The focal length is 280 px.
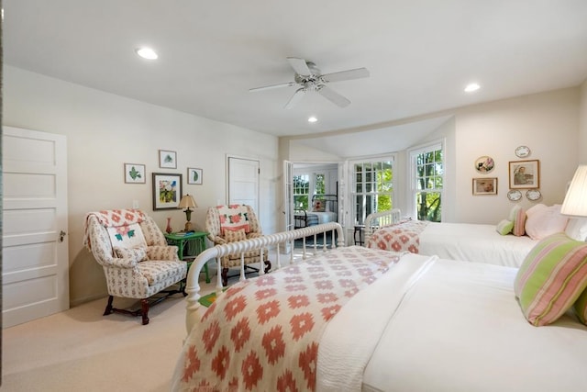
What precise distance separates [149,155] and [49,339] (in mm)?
2193

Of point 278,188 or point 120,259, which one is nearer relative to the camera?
point 120,259

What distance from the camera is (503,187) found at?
359 centimetres

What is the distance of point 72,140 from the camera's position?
303 centimetres

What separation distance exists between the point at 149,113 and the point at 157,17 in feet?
6.37

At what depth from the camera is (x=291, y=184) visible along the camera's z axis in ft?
17.8

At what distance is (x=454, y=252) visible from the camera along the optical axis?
8.63 feet

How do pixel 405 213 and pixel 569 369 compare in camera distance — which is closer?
pixel 569 369

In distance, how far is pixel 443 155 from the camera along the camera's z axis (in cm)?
421

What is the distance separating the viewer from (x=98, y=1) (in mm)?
1817

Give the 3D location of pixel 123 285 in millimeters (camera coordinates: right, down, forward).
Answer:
(-1636, 855, 2670)

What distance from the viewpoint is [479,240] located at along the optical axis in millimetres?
2598

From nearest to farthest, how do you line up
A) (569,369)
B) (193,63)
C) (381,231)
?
1. (569,369)
2. (193,63)
3. (381,231)

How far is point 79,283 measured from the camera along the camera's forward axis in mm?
3049

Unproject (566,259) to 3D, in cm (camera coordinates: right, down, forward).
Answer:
(116, 27, 118)

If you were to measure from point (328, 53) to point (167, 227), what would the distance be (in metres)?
2.92

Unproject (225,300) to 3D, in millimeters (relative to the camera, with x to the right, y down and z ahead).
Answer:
(-343, 524, 1393)

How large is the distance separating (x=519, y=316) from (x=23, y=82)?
167 inches

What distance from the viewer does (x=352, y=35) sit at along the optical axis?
85.6 inches

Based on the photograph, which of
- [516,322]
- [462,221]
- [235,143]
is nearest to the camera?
[516,322]

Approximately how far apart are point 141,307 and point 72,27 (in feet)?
8.23

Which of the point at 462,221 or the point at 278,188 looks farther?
the point at 278,188

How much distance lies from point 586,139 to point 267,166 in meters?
4.46
